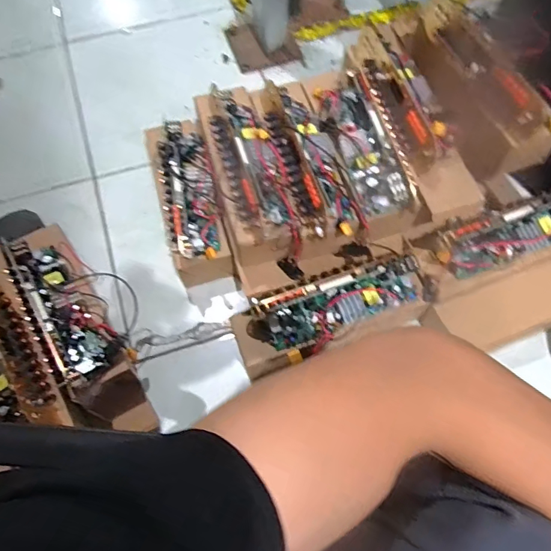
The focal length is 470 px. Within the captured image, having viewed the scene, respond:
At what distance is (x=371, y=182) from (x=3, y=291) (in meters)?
0.583

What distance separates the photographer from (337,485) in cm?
20.1

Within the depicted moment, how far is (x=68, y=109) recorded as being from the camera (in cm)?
100.9

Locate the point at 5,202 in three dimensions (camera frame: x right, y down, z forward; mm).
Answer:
(-524, -139, 923)

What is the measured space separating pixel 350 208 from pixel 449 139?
215 mm

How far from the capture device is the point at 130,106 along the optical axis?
994 millimetres

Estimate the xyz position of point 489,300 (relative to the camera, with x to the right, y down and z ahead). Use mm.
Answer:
(337, 42, 726)

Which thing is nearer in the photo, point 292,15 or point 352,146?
point 352,146

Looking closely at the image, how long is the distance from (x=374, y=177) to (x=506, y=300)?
285mm

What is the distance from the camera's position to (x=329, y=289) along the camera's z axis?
0.693 m

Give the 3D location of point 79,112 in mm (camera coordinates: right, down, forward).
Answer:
(-408, -336, 1006)

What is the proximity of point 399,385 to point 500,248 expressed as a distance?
1.968ft

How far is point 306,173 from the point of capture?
2.239ft

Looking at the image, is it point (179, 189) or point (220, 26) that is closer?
point (179, 189)

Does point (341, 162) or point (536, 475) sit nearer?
point (536, 475)

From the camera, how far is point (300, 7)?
1105 millimetres

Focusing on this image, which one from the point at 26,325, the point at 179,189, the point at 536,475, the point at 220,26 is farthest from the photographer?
the point at 220,26

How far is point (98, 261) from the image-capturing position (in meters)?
0.875

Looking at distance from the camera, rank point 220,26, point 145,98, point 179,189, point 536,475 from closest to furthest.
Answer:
point 536,475 → point 179,189 → point 145,98 → point 220,26

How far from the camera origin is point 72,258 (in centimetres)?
73.8

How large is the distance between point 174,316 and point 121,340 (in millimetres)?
172

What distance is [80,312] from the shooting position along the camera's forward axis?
0.709 m

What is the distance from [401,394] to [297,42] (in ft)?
3.358
